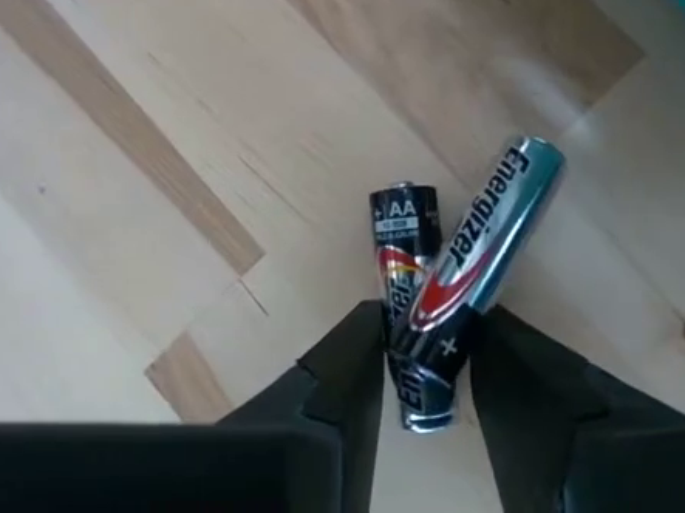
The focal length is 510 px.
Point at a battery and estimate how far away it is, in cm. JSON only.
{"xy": [433, 337], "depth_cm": 9.1}
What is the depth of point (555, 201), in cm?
10.1
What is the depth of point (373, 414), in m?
0.09
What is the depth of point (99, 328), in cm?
12.1
